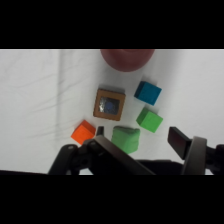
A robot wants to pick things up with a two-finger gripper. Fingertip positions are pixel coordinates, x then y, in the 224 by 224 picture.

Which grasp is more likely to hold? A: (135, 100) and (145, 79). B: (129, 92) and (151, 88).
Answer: A

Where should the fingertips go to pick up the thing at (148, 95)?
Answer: [[140, 102], [152, 83]]

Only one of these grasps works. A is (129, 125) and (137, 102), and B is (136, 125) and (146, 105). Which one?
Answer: B

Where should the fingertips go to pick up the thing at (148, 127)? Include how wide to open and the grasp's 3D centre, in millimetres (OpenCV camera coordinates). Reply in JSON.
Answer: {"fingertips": [[143, 129], [152, 107]], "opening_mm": 82, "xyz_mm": [121, 19, 411]}

